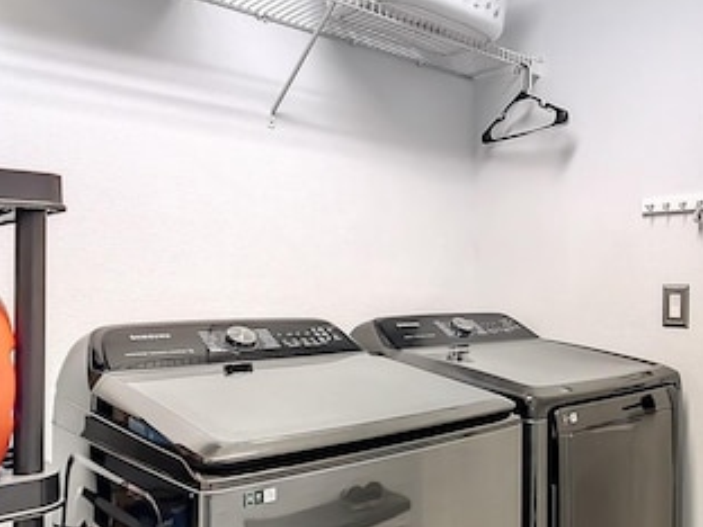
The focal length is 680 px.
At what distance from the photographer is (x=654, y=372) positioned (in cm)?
184

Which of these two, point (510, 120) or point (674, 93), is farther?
point (510, 120)

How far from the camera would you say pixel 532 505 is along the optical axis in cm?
151

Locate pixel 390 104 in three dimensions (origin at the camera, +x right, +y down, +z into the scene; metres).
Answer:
(0.15, -0.54, 2.35)

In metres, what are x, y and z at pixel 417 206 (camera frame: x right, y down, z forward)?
(0.25, -0.20, 2.42)

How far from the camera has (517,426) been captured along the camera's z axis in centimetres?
148

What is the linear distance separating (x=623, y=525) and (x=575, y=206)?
1047 mm

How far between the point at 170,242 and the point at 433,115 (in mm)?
1080

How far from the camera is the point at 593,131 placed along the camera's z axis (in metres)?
2.19

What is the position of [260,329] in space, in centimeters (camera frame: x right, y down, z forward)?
(-22, 17, 178)

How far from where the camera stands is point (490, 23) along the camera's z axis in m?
2.03

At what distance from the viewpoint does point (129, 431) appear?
128cm

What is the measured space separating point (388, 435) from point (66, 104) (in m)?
1.11

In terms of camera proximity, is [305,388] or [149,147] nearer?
[305,388]

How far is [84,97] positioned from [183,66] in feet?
0.90

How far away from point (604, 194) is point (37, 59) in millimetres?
1611

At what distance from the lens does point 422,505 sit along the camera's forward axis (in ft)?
4.21

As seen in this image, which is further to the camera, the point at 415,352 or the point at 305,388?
the point at 415,352

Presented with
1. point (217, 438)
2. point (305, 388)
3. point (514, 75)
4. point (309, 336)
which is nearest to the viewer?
point (217, 438)

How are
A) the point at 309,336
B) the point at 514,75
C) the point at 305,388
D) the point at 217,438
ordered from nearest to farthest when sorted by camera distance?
the point at 217,438 → the point at 305,388 → the point at 309,336 → the point at 514,75

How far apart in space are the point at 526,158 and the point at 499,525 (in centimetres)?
140

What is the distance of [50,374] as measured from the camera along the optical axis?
5.67ft

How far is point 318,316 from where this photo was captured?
216 centimetres
